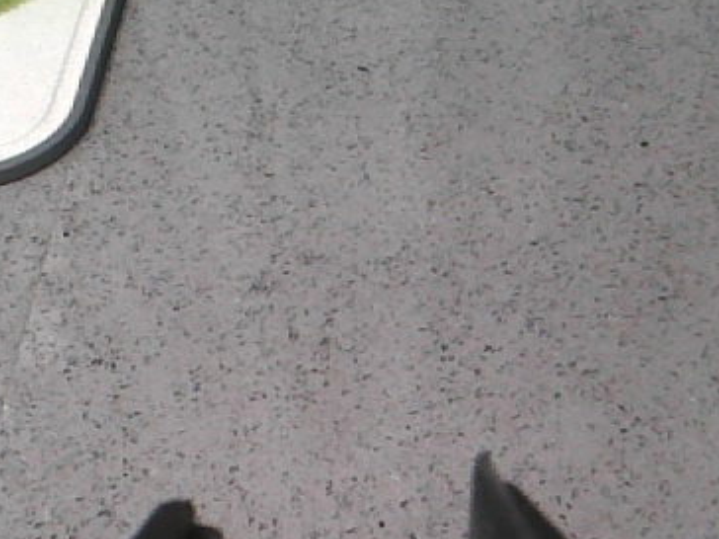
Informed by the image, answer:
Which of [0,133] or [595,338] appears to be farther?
[0,133]

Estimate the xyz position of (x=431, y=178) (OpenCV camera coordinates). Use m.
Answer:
(0.029, -0.036, 0.394)

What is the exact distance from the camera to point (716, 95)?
0.421 m

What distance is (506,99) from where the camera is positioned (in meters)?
0.425

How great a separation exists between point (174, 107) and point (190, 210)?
6.5cm

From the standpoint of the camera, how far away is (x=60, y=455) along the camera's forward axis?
1.025 ft

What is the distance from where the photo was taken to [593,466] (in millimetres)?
305

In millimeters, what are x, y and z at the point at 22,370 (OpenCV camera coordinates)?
(-118, 35, 336)

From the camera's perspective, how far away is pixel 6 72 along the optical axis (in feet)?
1.436

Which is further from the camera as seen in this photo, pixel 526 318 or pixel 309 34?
pixel 309 34

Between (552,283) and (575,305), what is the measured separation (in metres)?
0.012

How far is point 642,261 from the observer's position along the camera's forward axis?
36.1 cm

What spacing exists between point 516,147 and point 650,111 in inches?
2.37

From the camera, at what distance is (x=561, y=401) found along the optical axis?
0.322 m

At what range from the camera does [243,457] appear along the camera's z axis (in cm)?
31.1

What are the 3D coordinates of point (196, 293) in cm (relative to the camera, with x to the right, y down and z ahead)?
(-6.0, 0.9, 35.7)

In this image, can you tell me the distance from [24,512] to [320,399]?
0.101 m

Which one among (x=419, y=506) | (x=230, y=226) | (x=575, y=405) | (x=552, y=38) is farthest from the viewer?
(x=552, y=38)

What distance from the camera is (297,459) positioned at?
310 millimetres

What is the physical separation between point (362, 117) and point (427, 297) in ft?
0.340

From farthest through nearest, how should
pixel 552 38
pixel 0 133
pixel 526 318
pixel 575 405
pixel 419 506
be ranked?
pixel 552 38 > pixel 0 133 > pixel 526 318 > pixel 575 405 > pixel 419 506

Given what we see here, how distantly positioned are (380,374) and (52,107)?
0.643 ft
